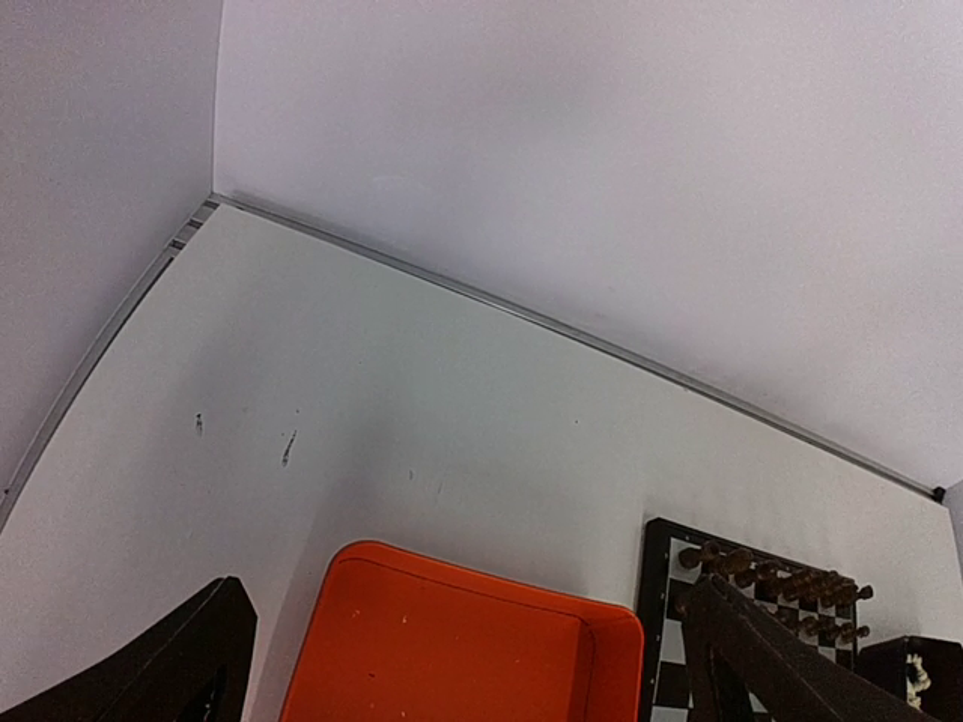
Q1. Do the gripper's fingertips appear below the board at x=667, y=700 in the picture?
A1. No

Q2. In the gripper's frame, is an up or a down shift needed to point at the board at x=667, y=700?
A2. Down

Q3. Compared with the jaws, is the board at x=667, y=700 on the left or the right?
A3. Right

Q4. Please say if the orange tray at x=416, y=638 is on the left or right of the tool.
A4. Left

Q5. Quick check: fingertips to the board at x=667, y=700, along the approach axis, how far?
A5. 8.8 centimeters

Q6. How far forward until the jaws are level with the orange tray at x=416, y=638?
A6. 11.1 centimeters

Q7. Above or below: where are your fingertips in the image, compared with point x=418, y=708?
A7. Above

